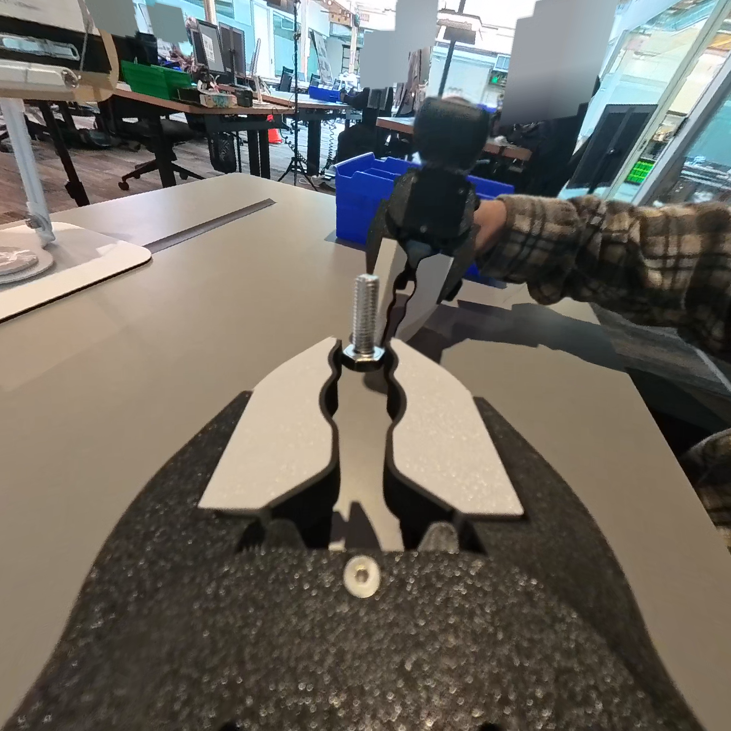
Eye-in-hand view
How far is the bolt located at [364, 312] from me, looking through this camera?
Around 4.6 inches.
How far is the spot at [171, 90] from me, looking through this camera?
Around 69.5 inches.
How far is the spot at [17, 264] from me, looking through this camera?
Around 11.8 inches.
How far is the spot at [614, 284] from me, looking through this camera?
Around 13.1 inches.
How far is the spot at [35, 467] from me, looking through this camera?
Around 6.9 inches.
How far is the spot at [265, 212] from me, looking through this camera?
Around 21.9 inches.
